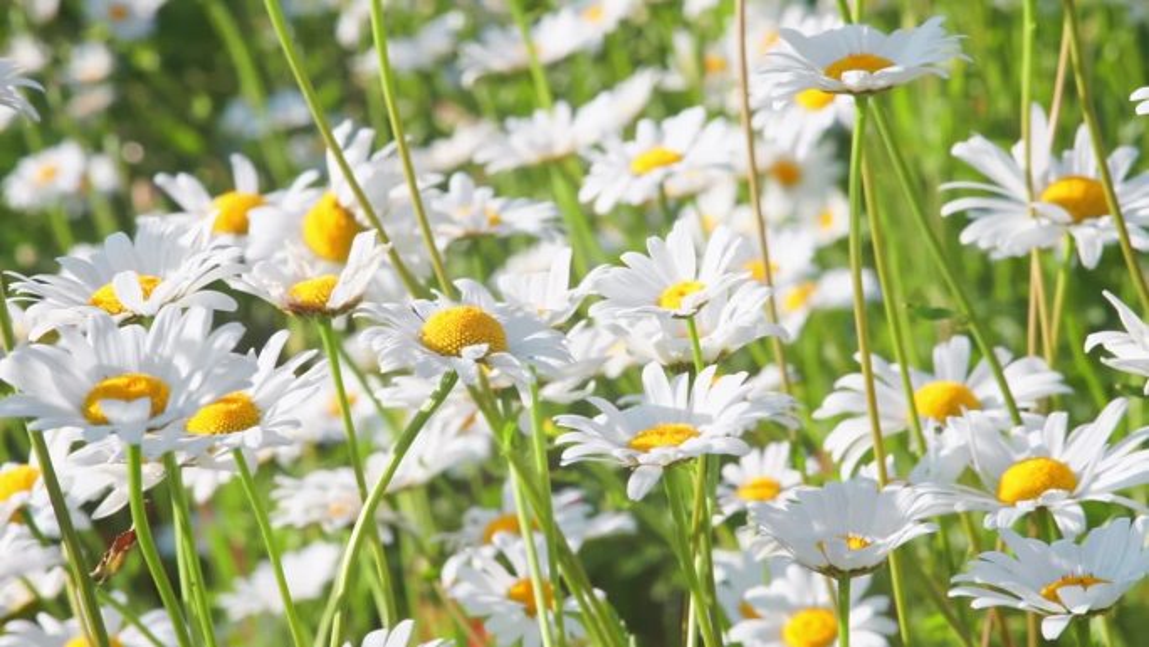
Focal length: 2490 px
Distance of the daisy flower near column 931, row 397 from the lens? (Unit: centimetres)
I'd estimate 54.1 centimetres.
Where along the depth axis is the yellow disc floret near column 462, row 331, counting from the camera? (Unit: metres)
The camera is 0.452 metres from the yellow disc floret near column 462, row 331.
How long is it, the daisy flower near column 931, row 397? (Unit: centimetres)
It's about 5.3 centimetres long.
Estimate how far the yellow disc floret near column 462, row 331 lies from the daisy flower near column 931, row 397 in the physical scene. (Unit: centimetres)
The distance is about 13.3 centimetres.
